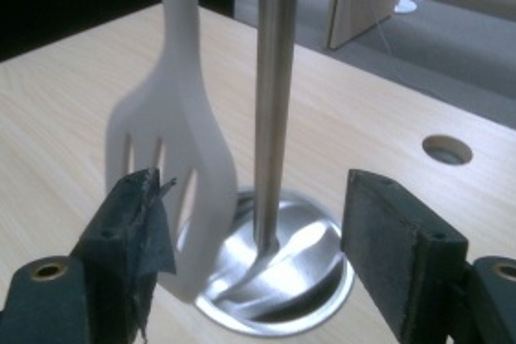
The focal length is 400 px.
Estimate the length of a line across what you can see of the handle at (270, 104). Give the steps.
True span ~ 1.7 cm
Edges: (257, 104), (286, 105)
Span in pixels = sqrt((286 - 257)**2 + (105 - 104)**2) = 29 px
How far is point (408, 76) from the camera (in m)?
1.835
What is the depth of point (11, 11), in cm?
72.5
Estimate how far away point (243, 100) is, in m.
0.489
